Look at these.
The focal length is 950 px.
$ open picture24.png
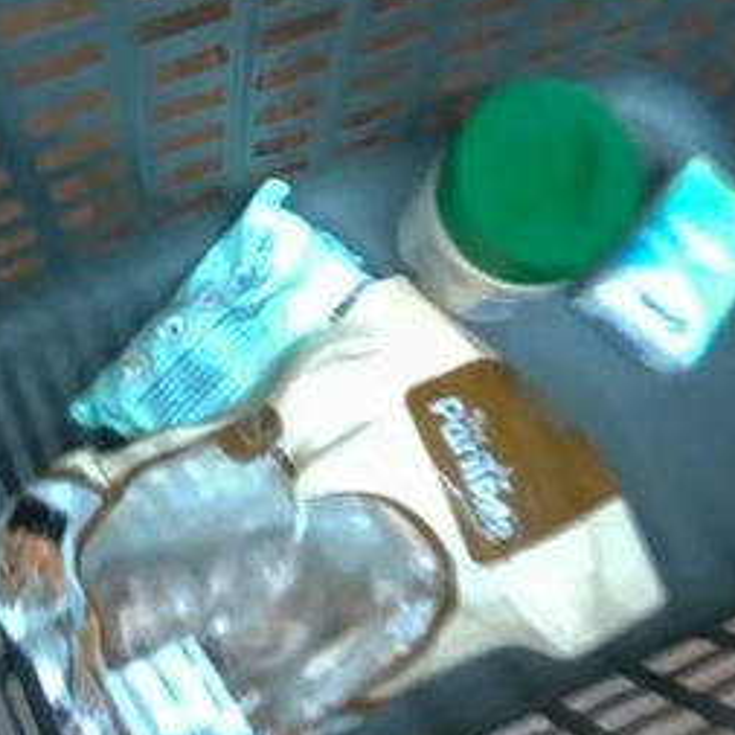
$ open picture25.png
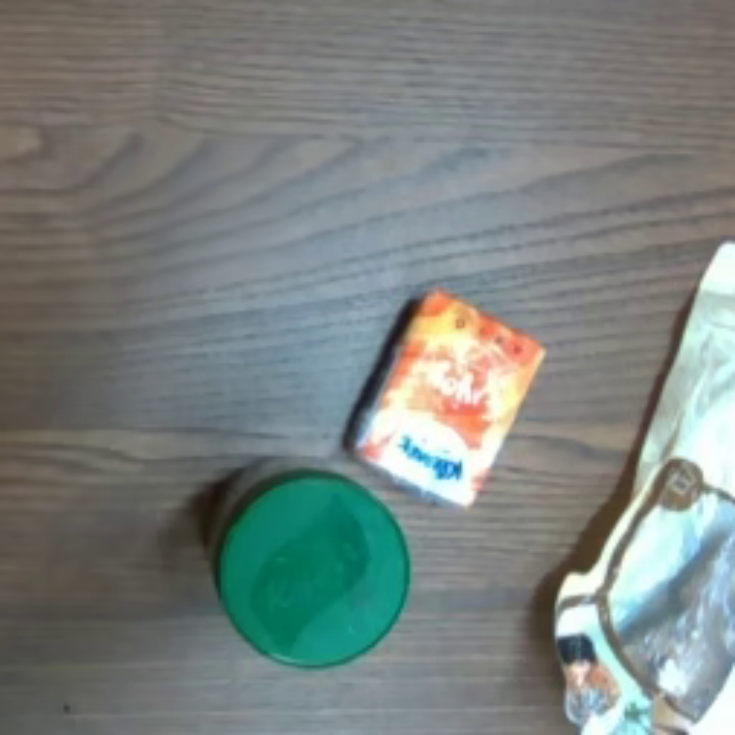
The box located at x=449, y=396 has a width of six centimetres.
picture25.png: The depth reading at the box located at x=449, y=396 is thirty-eight centimetres.
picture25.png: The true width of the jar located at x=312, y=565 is seven centimetres.
